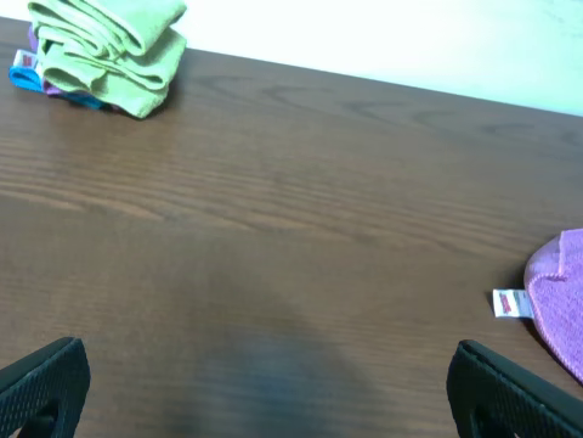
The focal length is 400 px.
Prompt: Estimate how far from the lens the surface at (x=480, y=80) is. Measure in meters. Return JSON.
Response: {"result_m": 0.644}

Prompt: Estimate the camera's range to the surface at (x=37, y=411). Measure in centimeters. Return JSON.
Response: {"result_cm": 7.3}

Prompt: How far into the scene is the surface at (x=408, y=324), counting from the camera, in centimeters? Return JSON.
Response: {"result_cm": 29.1}

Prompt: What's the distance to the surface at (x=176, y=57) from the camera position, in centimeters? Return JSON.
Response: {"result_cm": 42.7}

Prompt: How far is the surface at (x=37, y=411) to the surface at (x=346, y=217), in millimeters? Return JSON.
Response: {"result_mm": 309}

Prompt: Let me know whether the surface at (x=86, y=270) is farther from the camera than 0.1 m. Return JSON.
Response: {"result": true}

